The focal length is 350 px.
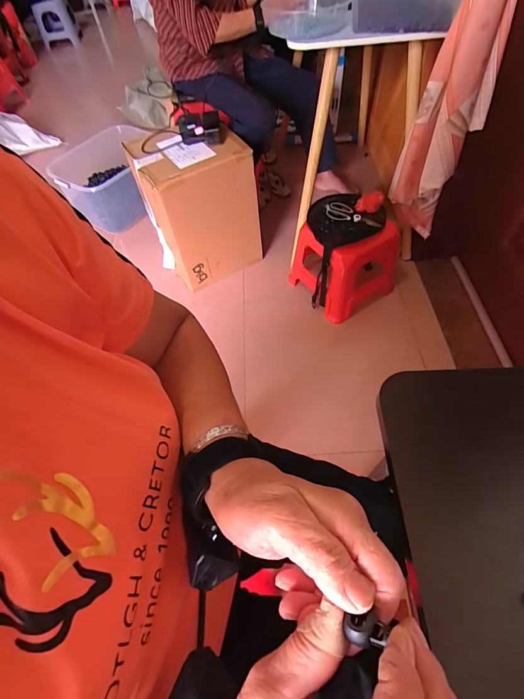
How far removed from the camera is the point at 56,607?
0.17 metres

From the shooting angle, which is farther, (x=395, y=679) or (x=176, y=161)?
(x=176, y=161)

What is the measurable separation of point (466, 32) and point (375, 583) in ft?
3.71

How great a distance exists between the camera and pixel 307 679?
16.2 cm

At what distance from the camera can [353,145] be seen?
76.31 inches

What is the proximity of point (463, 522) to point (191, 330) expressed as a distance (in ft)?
1.53

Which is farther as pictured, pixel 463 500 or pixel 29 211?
pixel 463 500

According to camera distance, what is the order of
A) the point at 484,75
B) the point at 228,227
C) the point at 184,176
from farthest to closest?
the point at 228,227
the point at 184,176
the point at 484,75

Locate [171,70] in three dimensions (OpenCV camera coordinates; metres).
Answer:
(-0.332, -1.025, 1.295)

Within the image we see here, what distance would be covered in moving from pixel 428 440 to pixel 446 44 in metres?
0.96

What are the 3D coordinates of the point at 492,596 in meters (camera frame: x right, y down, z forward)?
(0.297, 0.319, 0.455)

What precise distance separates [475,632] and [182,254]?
1246mm

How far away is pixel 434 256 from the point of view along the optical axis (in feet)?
4.66

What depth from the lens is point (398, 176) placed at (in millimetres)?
1174

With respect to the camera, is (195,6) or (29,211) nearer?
(29,211)

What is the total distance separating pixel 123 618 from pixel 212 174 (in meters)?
1.16

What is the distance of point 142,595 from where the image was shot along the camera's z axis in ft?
0.70

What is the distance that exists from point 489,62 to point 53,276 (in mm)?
1090

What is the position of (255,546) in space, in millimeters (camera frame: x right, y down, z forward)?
(-3, 102, 183)

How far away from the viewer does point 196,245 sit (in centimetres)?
130.1

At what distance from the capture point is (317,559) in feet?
0.56

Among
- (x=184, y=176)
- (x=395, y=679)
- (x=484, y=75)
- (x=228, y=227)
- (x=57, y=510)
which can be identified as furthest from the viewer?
(x=228, y=227)

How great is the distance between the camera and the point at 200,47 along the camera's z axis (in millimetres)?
1184
